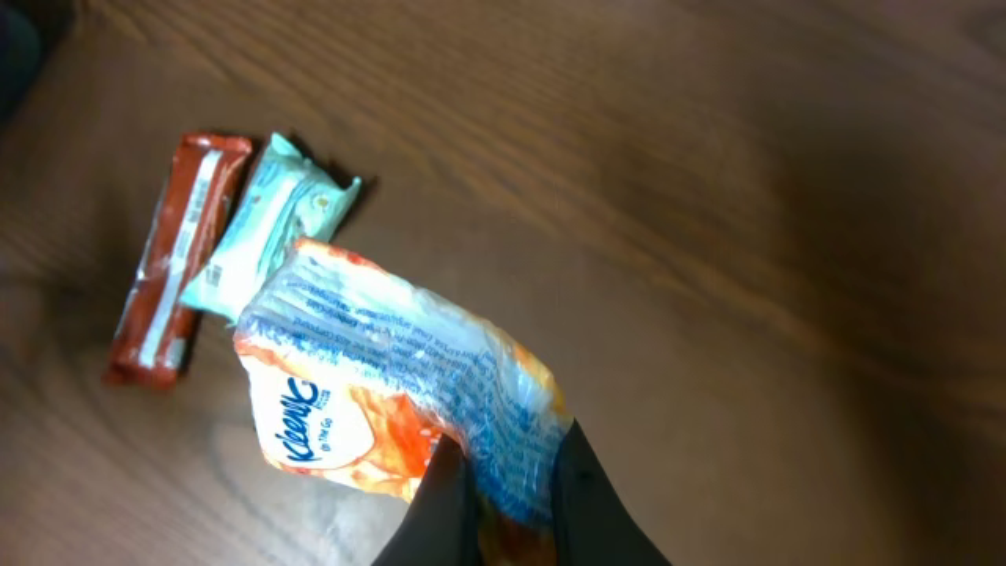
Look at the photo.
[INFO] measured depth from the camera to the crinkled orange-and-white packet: 8 cm
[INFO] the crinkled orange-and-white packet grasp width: 6 cm
